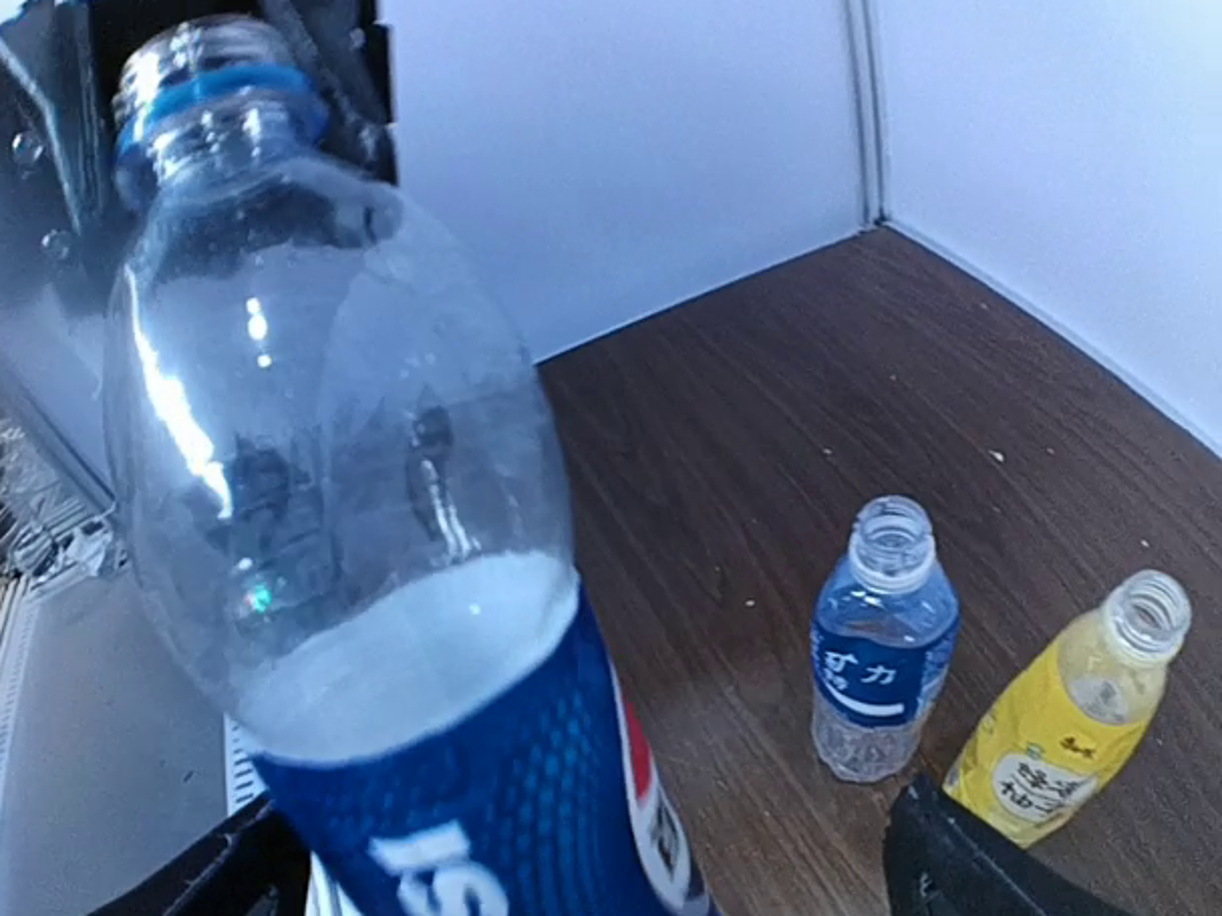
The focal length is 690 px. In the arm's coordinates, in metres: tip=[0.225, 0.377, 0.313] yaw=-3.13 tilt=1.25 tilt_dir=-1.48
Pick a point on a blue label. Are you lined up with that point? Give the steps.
Blue label: pixel (874, 683)
Spot straight below the gripper: (598, 839)
Offset right in the picture ≈ 0.077 m
Offset up in the picture ≈ 0.095 m
Picture right, in the arm's axes = (cos(yaw), sin(yaw)) = (cos(-3.13), sin(-3.13)) = (-1.000, -0.012)
Picture up, in the arm's axes = (-sin(yaw), cos(yaw)) = (0.012, -1.000)
Move = offset right × picture right + offset up × picture up = 0.077 × (-1.000, -0.012) + 0.095 × (0.012, -1.000) = (-0.076, -0.096) m
New position = tip + move = (0.225, 0.377) + (-0.076, -0.096) = (0.149, 0.281) m
Distance to move = √((-0.076)² + (-0.096)²) = 0.122 m
Lined up (within 0.02 m)? 0.122 ≥ 0.02, so no
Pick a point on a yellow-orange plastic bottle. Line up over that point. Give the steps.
Yellow-orange plastic bottle: pixel (1067, 723)
Spot straight below the gripper: (598, 839)
Offset right in the picture ≈ 0.142 m
Offset up in the picture ≈ 0.049 m
Picture right, in the arm's axes = (cos(yaw), sin(yaw)) = (cos(-3.13), sin(-3.13)) = (-1.000, -0.012)
Picture up, in the arm's axes = (-sin(yaw), cos(yaw)) = (0.012, -1.000)
Move = offset right × picture right + offset up × picture up = 0.142 × (-1.000, -0.012) + 0.049 × (0.012, -1.000) = (-0.141, -0.051) m
New position = tip + move = (0.225, 0.377) + (-0.141, -0.051) = (0.084, 0.326) m
Distance to move = √((-0.141)² + (-0.051)²) = 0.150 m
Already lined up (within 0.02 m)? 0.150 ≥ 0.02, so no
